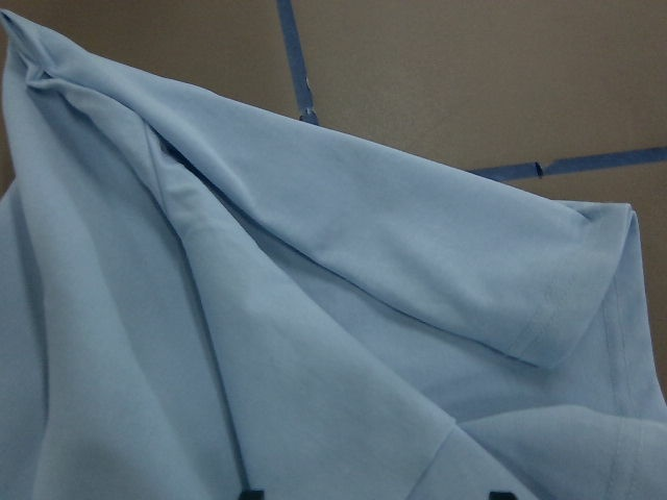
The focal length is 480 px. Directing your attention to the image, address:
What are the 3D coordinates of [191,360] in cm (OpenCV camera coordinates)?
(-6.5, 5.1, 21.7)

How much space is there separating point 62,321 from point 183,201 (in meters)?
0.072

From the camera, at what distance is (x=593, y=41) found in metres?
0.333

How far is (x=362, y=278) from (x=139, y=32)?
22.0cm

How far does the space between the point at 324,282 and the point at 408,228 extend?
0.052 meters

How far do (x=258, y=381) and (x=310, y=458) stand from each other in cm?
3.8

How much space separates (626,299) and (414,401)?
0.120 metres

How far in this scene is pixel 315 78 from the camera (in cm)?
30.2

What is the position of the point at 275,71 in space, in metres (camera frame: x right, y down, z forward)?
(-0.037, -0.111, 0.303)

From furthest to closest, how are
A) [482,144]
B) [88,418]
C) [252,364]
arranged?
[482,144] → [252,364] → [88,418]

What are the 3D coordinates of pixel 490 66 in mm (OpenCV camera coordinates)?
(102, -119, 315)

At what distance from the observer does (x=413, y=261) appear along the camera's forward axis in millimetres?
245

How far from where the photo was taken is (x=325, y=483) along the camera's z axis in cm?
19.5

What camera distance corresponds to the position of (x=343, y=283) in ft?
0.795

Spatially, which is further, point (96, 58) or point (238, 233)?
point (96, 58)

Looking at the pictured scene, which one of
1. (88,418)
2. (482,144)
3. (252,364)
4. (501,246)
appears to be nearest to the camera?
(88,418)

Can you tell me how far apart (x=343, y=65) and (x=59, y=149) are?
17.2 centimetres

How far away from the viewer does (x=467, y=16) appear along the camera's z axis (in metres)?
0.337

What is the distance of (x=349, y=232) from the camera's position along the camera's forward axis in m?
0.253

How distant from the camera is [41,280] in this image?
0.727 feet

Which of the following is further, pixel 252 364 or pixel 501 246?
pixel 501 246

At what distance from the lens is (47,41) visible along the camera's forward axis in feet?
0.781
